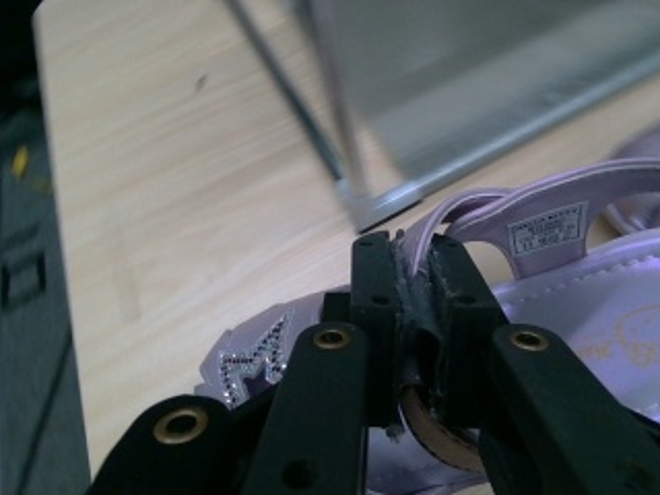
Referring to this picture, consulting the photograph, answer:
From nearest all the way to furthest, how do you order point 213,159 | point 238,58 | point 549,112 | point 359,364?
point 359,364 < point 549,112 < point 213,159 < point 238,58

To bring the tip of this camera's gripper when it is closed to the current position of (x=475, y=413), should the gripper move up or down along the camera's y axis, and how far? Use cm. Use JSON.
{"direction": "down", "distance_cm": 2.2}

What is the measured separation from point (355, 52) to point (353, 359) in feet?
0.879

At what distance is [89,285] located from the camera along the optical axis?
257 millimetres

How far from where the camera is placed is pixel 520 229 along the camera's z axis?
0.421ft

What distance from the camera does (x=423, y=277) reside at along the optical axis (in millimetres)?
104

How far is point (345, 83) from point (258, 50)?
79 millimetres

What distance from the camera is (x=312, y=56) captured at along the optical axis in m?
0.303

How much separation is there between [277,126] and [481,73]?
0.415 feet

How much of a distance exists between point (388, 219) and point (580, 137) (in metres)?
0.110

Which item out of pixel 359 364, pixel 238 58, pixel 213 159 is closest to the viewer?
pixel 359 364

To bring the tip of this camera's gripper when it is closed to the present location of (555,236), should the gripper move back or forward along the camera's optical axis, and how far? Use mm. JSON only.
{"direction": "forward", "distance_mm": 19}

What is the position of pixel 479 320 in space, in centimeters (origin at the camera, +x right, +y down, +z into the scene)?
(2.6, 1.3, 7.7)

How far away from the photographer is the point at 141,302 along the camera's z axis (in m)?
0.243

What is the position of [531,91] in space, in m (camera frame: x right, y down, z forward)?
(0.112, -0.087, 0.240)

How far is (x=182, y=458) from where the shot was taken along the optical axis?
5.5 cm

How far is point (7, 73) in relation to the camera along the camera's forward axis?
130.0 centimetres

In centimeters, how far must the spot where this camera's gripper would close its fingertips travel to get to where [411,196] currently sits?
11.6

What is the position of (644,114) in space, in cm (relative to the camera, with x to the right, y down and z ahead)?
(16.5, -7.0, 22.0)

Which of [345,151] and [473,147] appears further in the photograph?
[345,151]

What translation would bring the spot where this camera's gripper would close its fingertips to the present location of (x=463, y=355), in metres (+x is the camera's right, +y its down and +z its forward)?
(0.004, 0.012, -0.035)

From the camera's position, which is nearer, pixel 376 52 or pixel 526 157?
pixel 526 157

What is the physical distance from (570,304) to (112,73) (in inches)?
13.89

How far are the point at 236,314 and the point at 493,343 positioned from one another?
0.171 metres

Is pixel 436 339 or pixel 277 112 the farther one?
pixel 277 112

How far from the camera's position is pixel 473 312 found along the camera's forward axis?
0.251 feet

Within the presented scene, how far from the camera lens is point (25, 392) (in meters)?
0.979
